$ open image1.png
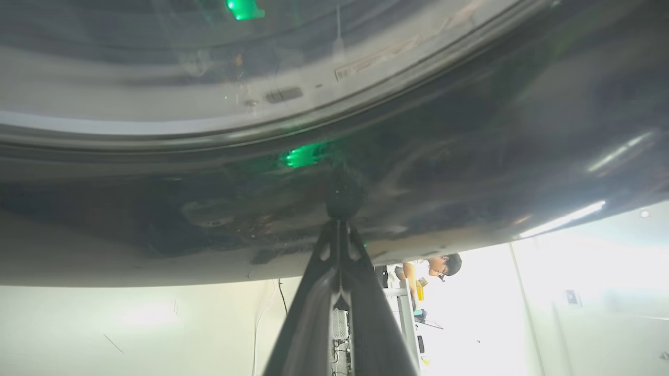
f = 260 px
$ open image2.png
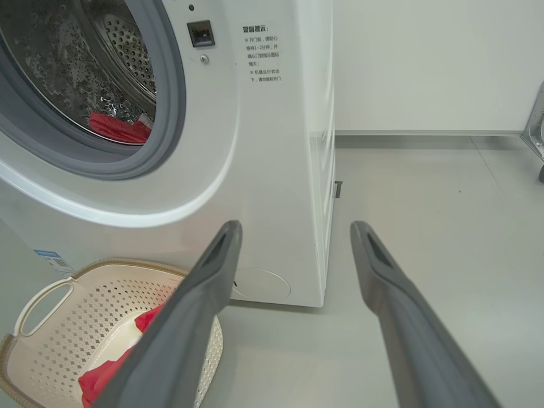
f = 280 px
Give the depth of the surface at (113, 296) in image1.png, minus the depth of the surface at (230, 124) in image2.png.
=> 19.1 cm.
